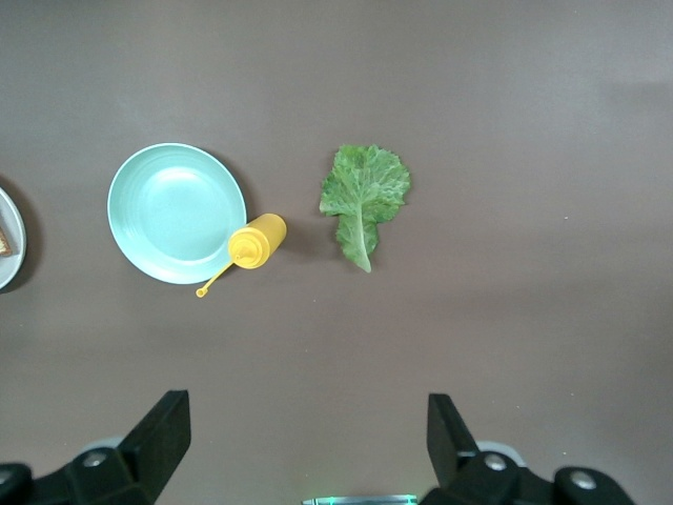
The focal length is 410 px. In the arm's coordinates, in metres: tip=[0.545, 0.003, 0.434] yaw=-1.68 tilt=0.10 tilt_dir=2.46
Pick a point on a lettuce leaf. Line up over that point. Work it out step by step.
Lettuce leaf: at (368, 183)
Where the gripper would land: (343, 238)
Gap right in the picture ~ 0.034 m
Gap up in the picture ~ 0.076 m
Picture right, in the arm's axes = (cos(yaw), sin(yaw)) = (cos(-1.68), sin(-1.68)) = (-0.109, -0.994)
Picture up, in the arm's axes = (-sin(yaw), cos(yaw)) = (0.994, -0.109)
Move = gap right * picture right + gap up * picture up = 0.034 * (-0.109, -0.994) + 0.076 * (0.994, -0.109) = (0.072, -0.042) m
Goal = tip + move = (0.545, 0.003) + (0.072, -0.042) = (0.617, -0.039) m
Length of the move = sqrt(0.072**2 + (-0.042)**2) = 0.083 m
Lined up to begin with (within 0.02 m)? 0.083 >= 0.02, so no
